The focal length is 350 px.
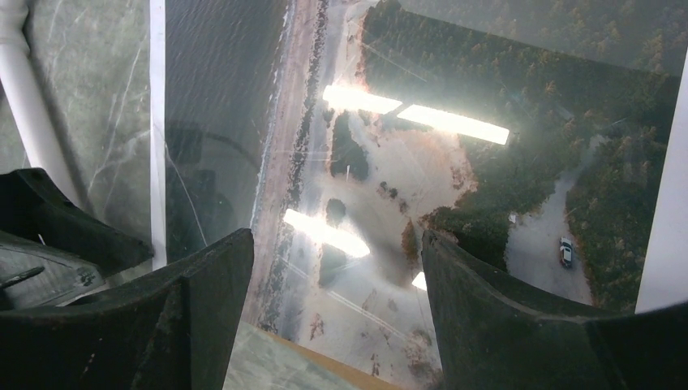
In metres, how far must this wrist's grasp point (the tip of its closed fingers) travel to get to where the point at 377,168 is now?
0.037

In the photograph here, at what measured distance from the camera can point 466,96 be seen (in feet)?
0.455

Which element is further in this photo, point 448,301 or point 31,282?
point 31,282

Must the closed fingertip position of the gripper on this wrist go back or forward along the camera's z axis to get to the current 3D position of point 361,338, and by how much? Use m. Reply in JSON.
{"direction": "forward", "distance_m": 0.026}

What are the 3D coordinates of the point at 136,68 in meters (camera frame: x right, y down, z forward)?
(-0.162, -0.095, 0.265)

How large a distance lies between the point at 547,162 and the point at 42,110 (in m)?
0.430

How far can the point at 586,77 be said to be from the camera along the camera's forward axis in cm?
11.8

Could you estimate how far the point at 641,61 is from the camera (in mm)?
110

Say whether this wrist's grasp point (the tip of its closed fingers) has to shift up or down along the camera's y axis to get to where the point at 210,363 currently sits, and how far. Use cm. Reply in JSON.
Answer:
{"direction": "down", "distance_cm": 3.2}

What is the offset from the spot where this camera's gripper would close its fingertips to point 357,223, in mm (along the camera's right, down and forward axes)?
(9, -4, 21)

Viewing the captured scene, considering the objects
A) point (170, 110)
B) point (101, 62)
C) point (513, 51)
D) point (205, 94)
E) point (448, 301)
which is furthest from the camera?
point (101, 62)

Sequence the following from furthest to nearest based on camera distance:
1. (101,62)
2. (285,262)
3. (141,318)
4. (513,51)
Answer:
1. (101,62)
2. (285,262)
3. (513,51)
4. (141,318)

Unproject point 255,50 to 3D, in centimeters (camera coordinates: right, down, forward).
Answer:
(-5.3, -7.9, 19.5)

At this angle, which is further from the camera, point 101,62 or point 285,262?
point 101,62

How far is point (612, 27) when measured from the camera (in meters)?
0.113

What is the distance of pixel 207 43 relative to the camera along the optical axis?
21.7 cm

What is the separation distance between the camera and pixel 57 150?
330 millimetres

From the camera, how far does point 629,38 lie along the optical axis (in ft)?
0.366

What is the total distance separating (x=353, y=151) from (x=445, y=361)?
97mm

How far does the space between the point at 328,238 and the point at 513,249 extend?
0.284ft

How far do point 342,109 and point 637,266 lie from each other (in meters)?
0.129

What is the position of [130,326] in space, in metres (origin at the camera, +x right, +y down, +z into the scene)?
(-0.042, 0.025, 0.067)

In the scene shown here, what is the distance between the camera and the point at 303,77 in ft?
0.588

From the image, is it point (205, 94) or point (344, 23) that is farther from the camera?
point (205, 94)

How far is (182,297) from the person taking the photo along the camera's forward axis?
0.087m

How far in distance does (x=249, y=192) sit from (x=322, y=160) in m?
0.056
